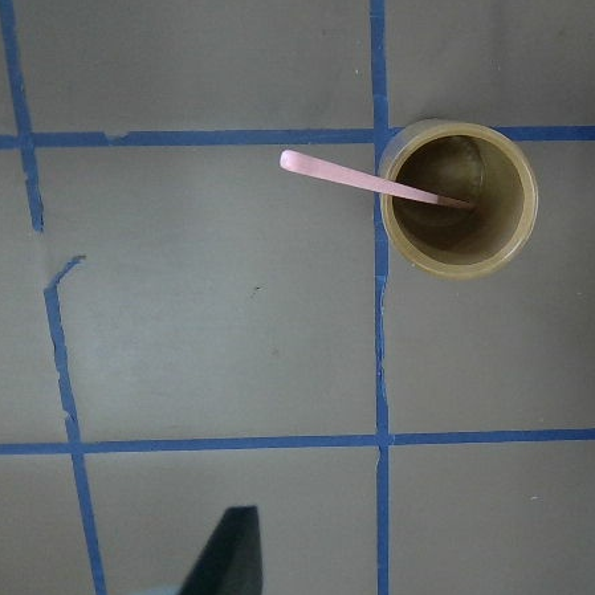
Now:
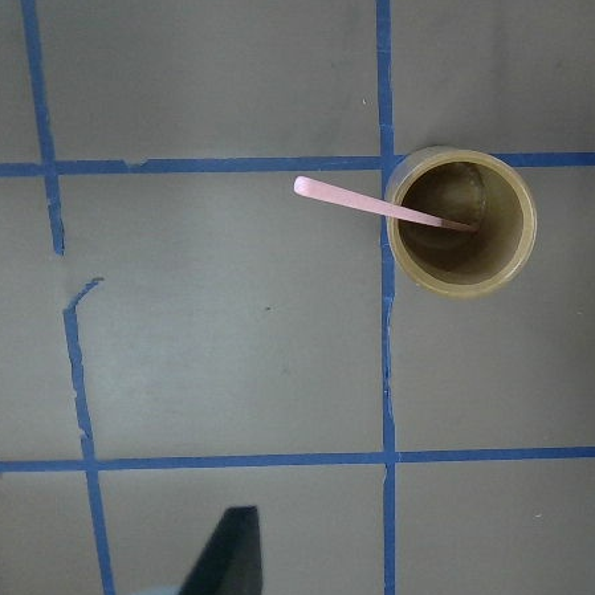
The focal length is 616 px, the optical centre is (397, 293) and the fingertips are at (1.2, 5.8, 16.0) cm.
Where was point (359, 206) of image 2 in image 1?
[351, 181]
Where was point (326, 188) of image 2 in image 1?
[315, 163]
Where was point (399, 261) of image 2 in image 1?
[393, 240]
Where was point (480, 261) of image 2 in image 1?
[478, 240]
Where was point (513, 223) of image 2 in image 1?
[513, 200]
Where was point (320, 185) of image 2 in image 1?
[309, 160]
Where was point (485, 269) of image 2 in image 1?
[484, 249]
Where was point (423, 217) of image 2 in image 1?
[418, 194]
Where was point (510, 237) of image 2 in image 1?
[510, 215]
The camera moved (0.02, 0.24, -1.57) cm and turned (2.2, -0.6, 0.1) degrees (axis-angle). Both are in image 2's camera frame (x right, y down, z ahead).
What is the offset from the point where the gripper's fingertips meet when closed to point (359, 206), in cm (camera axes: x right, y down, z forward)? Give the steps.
Same point in image 1: (351, 181)
Lens distortion: small
With the camera's turn undone = (351, 181) rotated by (-2.2, 0.6, -0.1) degrees = (358, 205)
Shift in x = 358 − 359 = -1 px, too small to triangulate
Depth ≈ 28.4 cm
Right of the camera = (x − centre x) × depth / focal length = (359 − 397) × 28.4 / 616 = -1.8 cm
Down from the camera = (y − centre y) × depth / focal length = (206 − 293) × 28.4 / 616 = -4.0 cm
From the fingertips = (right, down, depth) − fingertips = (-1.8, -4.0, 28.4) − (1.2, 5.8, 16.0) = (-3.0, -9.8, 12.4) cm
Would closing now pinch that exact spot? no
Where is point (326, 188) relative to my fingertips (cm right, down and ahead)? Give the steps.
Same point in image 1: (315, 163)
Lens distortion: small
With the camera's turn undone = (315, 163) rotated by (-2.2, 0.6, -0.1) degrees = (322, 188)
Shift in x = 322 − 326 = -4 px, too small to triangulate
Depth ≈ 25.6 cm
Right of the camera = (x − centre x) × depth / focal length = (326 − 397) × 25.6 / 616 = -3.0 cm
Down from the camera = (y − centre y) × depth / focal length = (188 − 293) × 25.6 / 616 = -4.4 cm
From the fingertips = (right, down, depth) − fingertips = (-3.0, -4.4, 25.6) − (1.2, 5.8, 16.0) = (-4.2, -10.2, 9.6) cm
Would closing now pinch that exact spot? no
